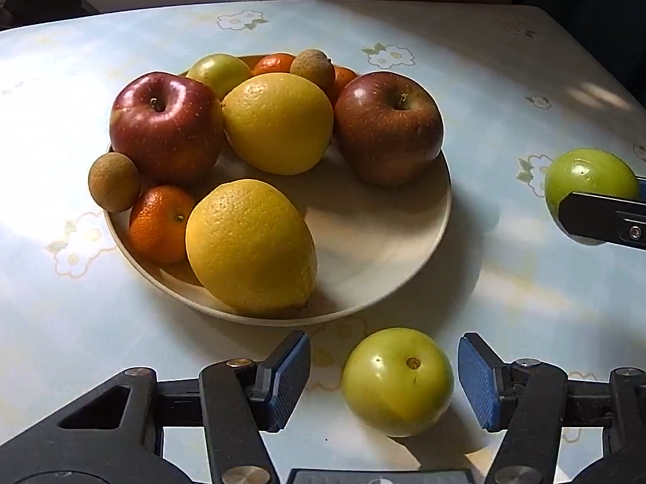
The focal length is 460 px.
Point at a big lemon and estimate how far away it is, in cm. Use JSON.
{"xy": [247, 242], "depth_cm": 18.3}
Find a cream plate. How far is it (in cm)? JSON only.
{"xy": [375, 236], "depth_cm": 26.3}
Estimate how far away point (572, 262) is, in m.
0.293
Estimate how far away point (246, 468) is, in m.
0.064
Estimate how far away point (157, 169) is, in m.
0.209
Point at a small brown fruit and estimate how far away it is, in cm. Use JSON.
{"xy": [113, 178], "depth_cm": 19.1}
